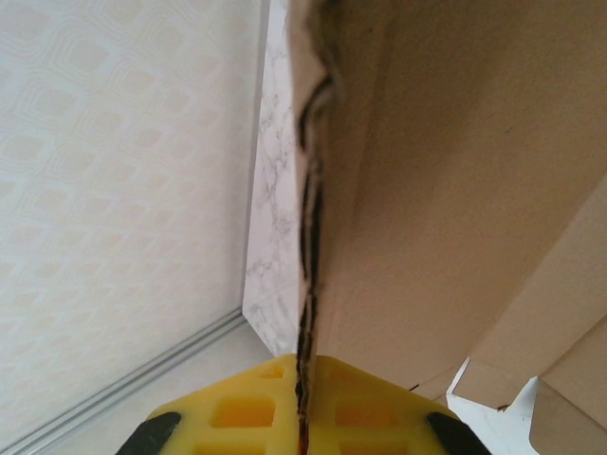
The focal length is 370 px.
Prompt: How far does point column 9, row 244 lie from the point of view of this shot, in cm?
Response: Its depth is about 36.4 centimetres.

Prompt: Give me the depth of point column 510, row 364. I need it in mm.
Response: 279 millimetres, roughly.

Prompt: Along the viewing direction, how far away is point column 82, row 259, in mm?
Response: Around 443 millimetres.

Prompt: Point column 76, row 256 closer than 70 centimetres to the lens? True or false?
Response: True

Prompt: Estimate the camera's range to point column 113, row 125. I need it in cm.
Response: Its depth is about 35.4 centimetres.

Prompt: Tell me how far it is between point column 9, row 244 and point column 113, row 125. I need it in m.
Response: About 0.157 metres apart.

